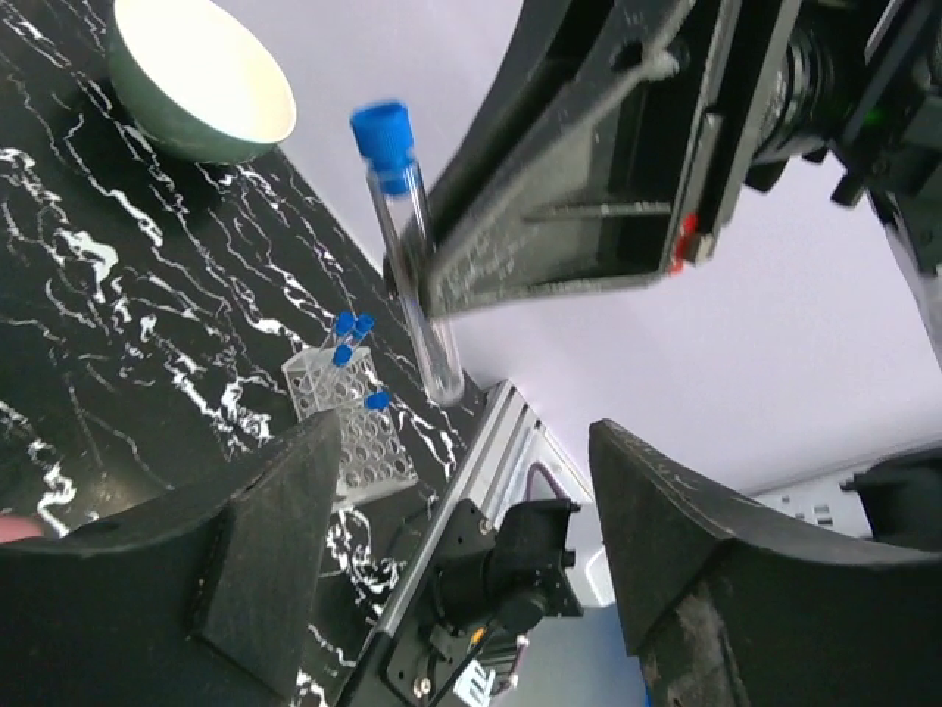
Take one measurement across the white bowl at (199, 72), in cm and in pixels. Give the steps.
Real size ≈ 14.9 cm
Opposite edges: (112, 82), (289, 82)
Size in the image = 289 - 112 = 177 px
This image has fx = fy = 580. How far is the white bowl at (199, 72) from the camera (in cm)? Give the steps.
Depth = focal length · real size / size in the image = 580 · 14.9 / 177 = 48.8 cm
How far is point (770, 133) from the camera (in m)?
0.19
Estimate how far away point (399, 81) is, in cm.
60.6
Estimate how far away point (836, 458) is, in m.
0.72
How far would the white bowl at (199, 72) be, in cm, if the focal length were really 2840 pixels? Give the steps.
Depth = focal length · real size / size in the image = 2840 · 14.9 / 177 = 239.1 cm
